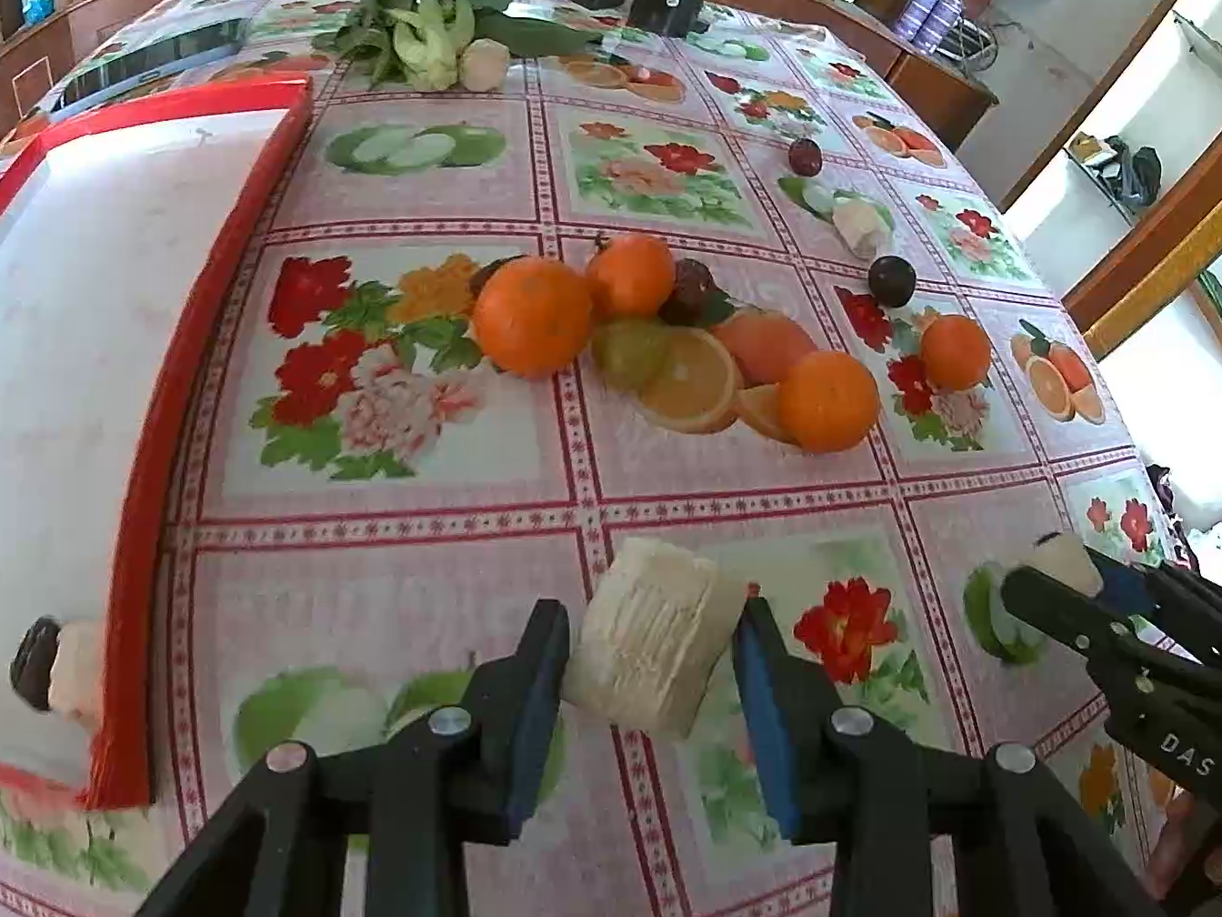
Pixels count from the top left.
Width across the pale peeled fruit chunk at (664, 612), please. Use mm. 27 millimetres, roughly.
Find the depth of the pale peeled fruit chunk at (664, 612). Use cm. Estimated at 10 centimetres.
